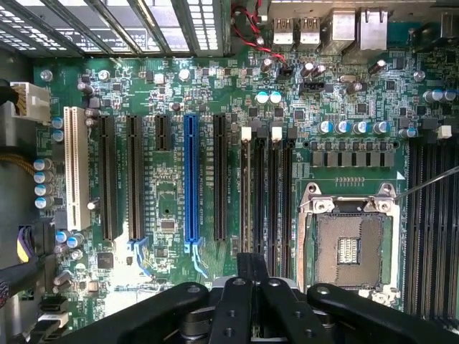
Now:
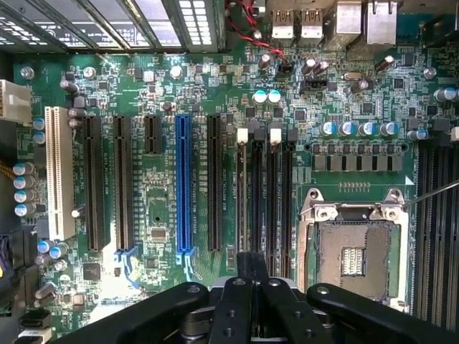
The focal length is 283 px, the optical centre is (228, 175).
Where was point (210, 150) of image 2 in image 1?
[216, 147]
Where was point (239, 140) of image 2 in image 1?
[243, 138]
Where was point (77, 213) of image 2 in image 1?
[93, 206]
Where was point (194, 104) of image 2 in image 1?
[201, 105]
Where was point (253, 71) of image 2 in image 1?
[256, 74]
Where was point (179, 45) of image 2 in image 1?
[187, 50]
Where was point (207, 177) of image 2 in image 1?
[213, 172]
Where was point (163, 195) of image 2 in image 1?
[172, 189]
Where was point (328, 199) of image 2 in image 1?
[325, 193]
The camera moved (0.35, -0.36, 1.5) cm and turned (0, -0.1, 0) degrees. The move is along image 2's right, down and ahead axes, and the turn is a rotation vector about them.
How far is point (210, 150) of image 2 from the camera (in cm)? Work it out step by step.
In image 1: (216, 147)
Lens distortion: small
Without the rotation = (216, 147) rotated by (0, 0.1, 0) degrees = (216, 147)
Shift in x = 216 - 210 = 6 px, too small to triangulate
Depth ~ 18.5 cm
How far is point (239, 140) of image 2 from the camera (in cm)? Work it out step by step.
In image 1: (243, 138)
Lens distortion: small
Without the rotation = (243, 138) rotated by (0, 0.1, 0) degrees = (243, 138)
Shift in x = 243 - 239 = 4 px, too small to triangulate
Depth ~ 17.4 cm
